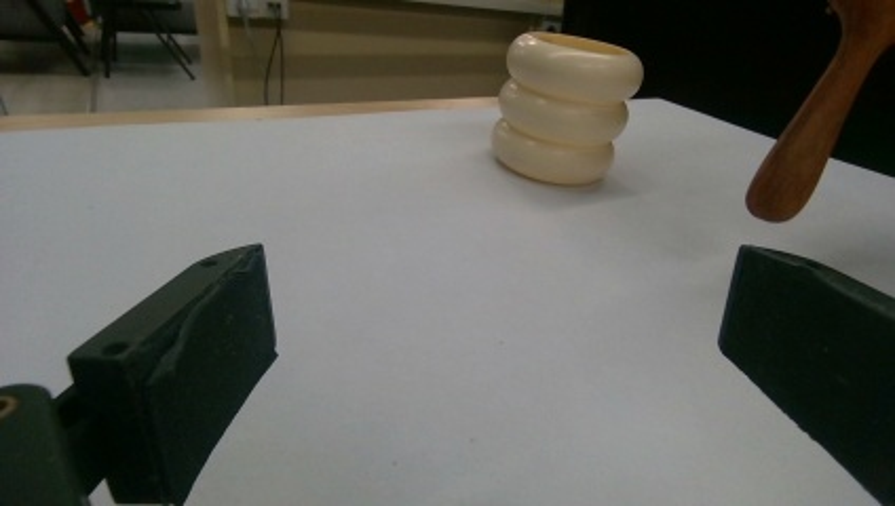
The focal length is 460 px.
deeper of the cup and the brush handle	The cup.
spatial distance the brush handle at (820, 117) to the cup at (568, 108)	147 millimeters.
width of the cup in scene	100 millimeters.
